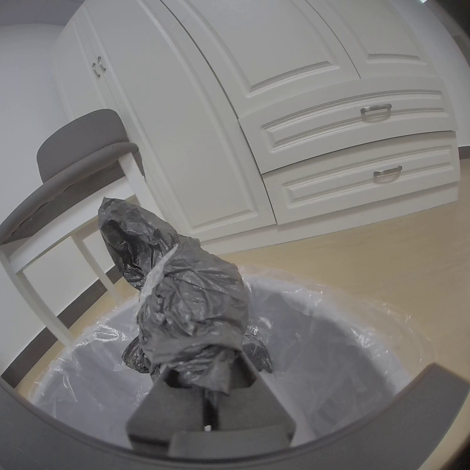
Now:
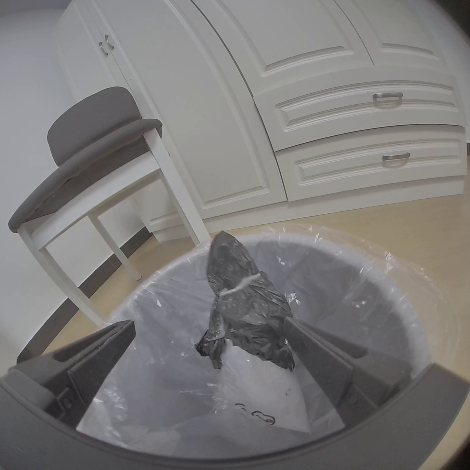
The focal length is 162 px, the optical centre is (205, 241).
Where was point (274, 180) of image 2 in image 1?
[263, 203]
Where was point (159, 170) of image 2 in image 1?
[135, 196]
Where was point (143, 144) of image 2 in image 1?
[119, 169]
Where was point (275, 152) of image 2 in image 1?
[262, 175]
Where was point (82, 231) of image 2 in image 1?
[66, 254]
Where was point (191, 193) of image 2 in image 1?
[179, 217]
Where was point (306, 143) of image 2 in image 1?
[294, 164]
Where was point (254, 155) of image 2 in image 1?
[241, 178]
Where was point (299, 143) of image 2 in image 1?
[286, 164]
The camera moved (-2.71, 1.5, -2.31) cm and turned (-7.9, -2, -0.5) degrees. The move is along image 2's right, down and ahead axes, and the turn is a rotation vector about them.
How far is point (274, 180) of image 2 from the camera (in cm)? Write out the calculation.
Same point in image 1: (263, 203)
Lens distortion: too large to triangulate
Depth ≈ 51.4 cm
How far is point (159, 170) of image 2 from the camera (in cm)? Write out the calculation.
Same point in image 1: (135, 196)
Lens distortion: too large to triangulate
Depth ≈ 28.1 cm
